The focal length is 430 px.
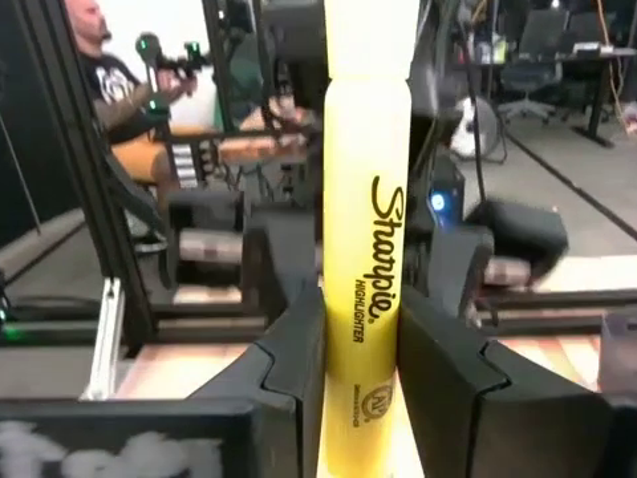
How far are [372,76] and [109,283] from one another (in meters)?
0.54

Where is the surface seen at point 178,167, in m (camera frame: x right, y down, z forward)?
(-0.536, -0.273, 1.661)

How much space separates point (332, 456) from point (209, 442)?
7.9cm

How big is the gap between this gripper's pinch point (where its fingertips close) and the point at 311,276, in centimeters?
6.6

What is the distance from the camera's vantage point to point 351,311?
0.09m

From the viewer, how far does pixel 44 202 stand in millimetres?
3151

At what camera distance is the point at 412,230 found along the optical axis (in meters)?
0.20

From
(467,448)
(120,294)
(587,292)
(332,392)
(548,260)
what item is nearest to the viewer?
(467,448)

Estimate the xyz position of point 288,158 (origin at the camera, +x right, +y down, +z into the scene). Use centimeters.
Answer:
(-10.4, -28.2, 151.8)

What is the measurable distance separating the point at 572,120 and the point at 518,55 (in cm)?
103.6

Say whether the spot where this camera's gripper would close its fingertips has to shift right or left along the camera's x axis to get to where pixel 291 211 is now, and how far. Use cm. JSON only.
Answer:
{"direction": "left", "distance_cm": 2.4}

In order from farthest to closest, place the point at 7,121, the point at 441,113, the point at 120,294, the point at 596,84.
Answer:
the point at 596,84 > the point at 7,121 > the point at 120,294 > the point at 441,113

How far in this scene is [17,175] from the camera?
2.93 meters

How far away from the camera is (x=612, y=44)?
3947 millimetres

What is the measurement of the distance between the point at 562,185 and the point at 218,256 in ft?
11.56

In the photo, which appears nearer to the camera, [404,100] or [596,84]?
[404,100]

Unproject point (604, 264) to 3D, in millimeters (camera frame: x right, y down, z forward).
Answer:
(449, 41, 666)

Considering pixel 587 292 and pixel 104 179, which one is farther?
pixel 587 292

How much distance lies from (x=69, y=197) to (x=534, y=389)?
385.0 centimetres

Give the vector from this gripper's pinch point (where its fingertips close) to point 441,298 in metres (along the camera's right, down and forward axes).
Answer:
(0.037, 0.006, 0.064)

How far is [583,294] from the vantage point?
578 mm

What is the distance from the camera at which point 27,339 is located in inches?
24.05

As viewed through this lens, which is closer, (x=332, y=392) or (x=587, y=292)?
(x=332, y=392)

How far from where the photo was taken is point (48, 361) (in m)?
1.84

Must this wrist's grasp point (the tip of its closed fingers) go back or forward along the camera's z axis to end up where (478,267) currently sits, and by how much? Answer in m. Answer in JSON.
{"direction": "forward", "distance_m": 0.075}

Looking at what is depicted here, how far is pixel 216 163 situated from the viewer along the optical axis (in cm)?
167.6

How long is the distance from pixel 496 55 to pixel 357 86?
438.3 centimetres
